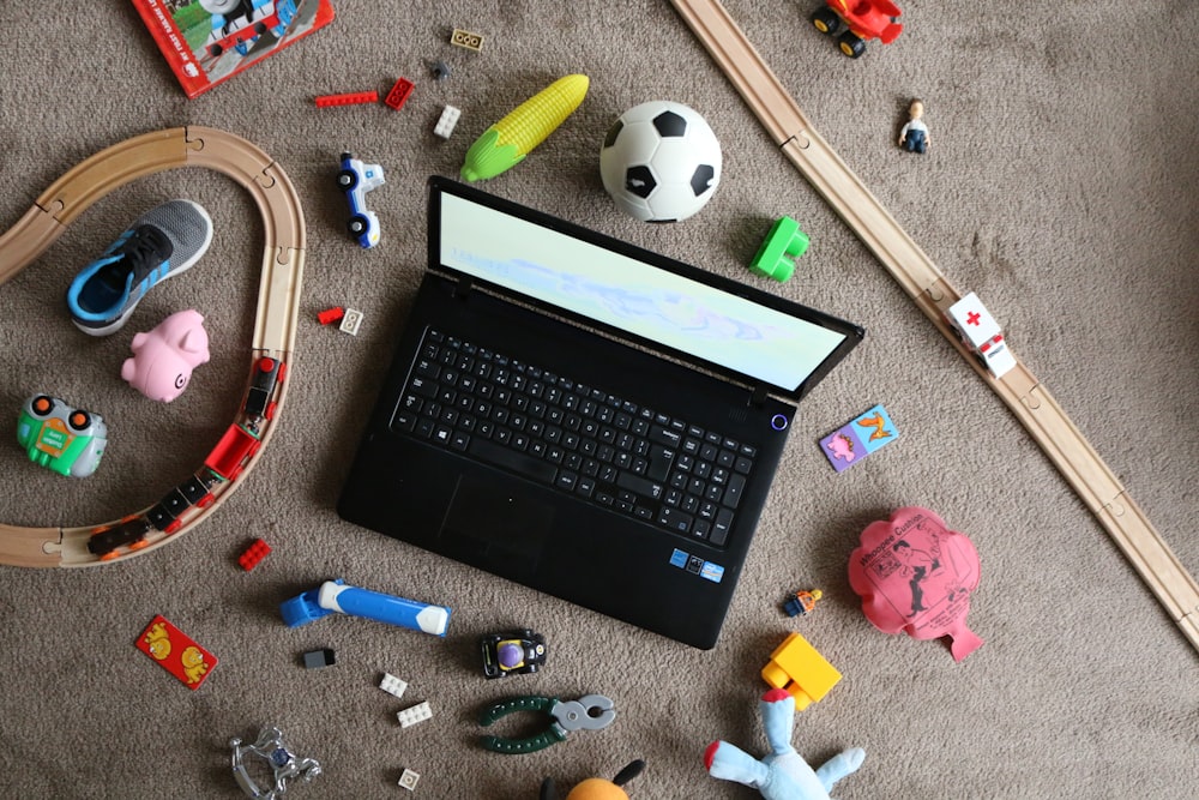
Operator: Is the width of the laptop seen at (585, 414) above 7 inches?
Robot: yep
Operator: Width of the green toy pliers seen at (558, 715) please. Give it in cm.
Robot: 4.5 centimeters
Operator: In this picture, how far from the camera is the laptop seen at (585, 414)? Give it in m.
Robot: 1.121 meters
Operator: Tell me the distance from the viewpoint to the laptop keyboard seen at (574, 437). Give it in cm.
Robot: 112.2 centimeters
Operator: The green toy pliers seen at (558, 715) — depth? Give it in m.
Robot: 1.129 meters
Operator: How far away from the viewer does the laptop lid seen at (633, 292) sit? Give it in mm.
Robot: 1053 millimeters
